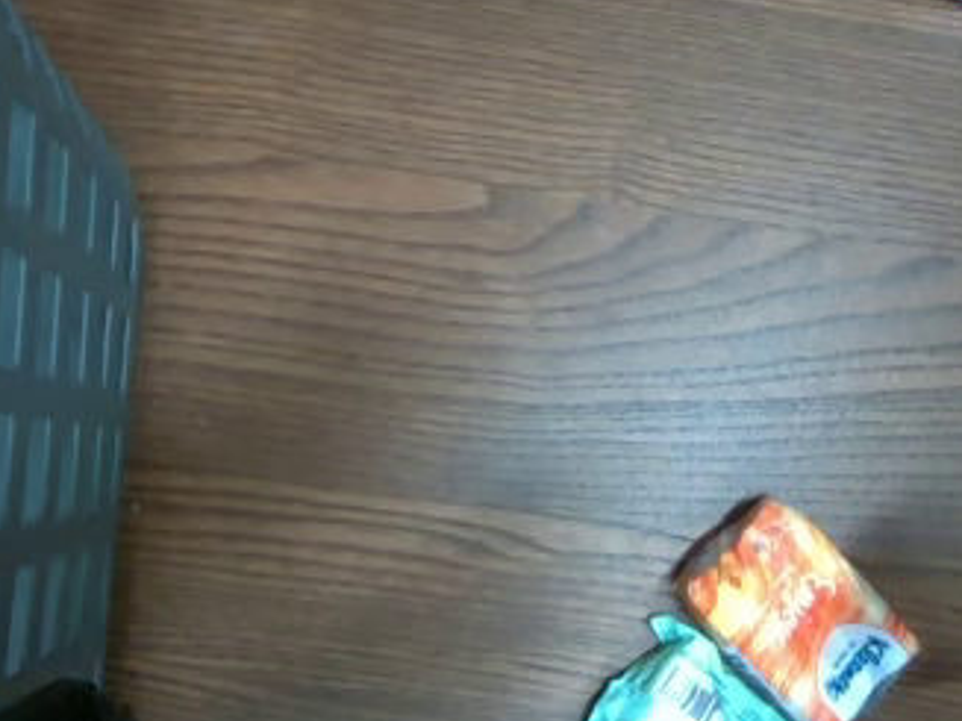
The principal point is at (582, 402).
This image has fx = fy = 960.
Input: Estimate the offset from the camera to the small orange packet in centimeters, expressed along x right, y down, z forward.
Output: (6.9, 6.7, 33.9)
